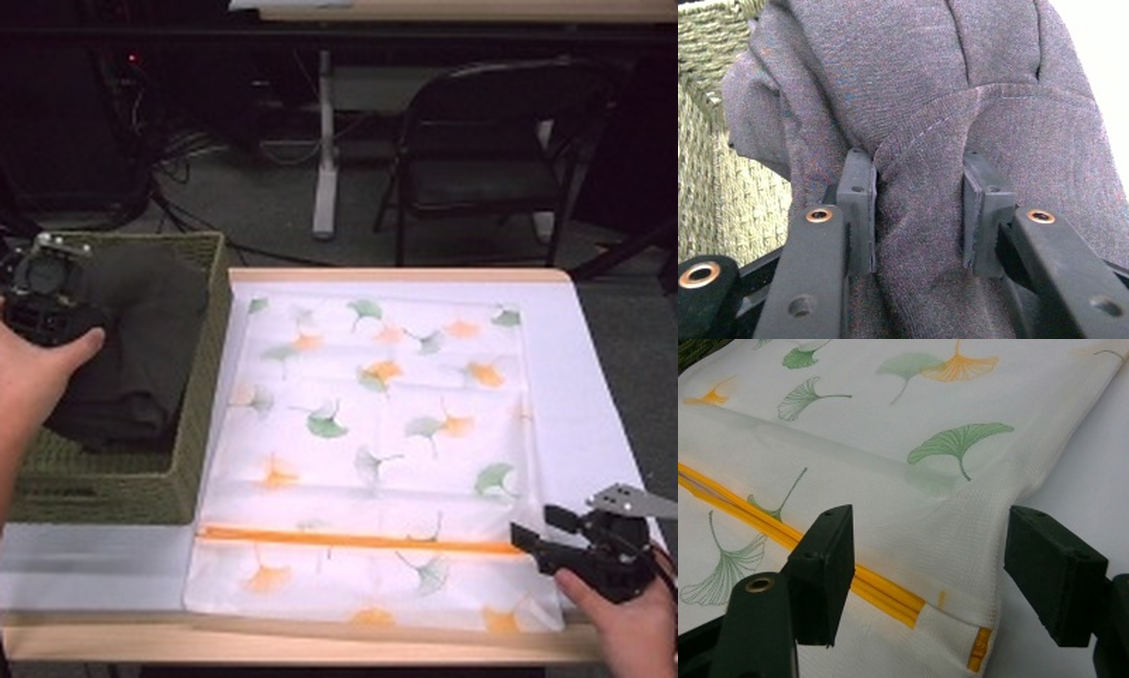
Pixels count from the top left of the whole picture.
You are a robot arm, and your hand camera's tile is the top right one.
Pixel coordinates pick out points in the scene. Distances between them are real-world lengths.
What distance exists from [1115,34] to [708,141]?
46.1cm

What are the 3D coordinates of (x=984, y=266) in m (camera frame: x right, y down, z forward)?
(0.023, 0.028, 0.089)

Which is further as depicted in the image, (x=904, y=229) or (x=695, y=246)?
(x=695, y=246)

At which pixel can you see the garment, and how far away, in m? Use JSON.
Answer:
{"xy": [932, 85], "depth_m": 0.102}

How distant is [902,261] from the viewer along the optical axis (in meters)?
0.093

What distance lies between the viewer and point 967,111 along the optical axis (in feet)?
0.339

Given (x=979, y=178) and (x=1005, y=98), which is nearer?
(x=979, y=178)

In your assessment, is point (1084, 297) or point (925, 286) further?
point (925, 286)

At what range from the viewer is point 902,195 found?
0.097m

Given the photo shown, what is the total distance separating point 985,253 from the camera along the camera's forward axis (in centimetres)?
8.8

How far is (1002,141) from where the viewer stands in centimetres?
11.6

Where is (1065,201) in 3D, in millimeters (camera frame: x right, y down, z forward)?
(60, 12, 116)

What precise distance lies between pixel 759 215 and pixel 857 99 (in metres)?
0.223

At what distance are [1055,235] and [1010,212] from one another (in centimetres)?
1.6

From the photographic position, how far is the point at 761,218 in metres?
0.276

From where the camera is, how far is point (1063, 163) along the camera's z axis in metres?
0.118

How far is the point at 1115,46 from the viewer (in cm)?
35.3

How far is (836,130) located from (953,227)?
0.177 feet
